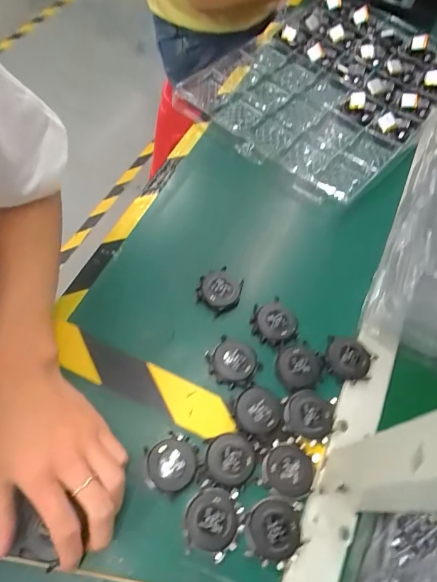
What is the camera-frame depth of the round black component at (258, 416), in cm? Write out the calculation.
Opposite edges: (259, 386), (259, 439)
Actual size parallel to the image plane: about 4.8 cm
Apparent size = 439 - 386 = 53 px
Focal length: about 400 px
Depth = focal length * actual size / apparent size = 400 * 4.8 / 53 = 36.2 cm
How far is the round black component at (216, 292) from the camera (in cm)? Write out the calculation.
Opposite edges: (201, 276), (237, 305)
Actual size parallel to the image plane: about 5.0 cm
Apparent size = sqrt((237 - 201)^2 + (305 - 276)^2) = 46 px
Depth = focal length * actual size / apparent size = 400 * 5.0 / 46 = 43.5 cm
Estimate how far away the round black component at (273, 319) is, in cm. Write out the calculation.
Opposite edges: (275, 298), (275, 346)
Actual size parallel to the image plane: about 5.1 cm
Apparent size = 346 - 298 = 48 px
Depth = focal length * actual size / apparent size = 400 * 5.1 / 48 = 42.5 cm
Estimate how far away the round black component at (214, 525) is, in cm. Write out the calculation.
Opposite edges: (214, 488), (214, 555)
Actual size parallel to the image plane: about 5.5 cm
Apparent size = 555 - 488 = 67 px
Depth = focal length * actual size / apparent size = 400 * 5.5 / 67 = 32.8 cm
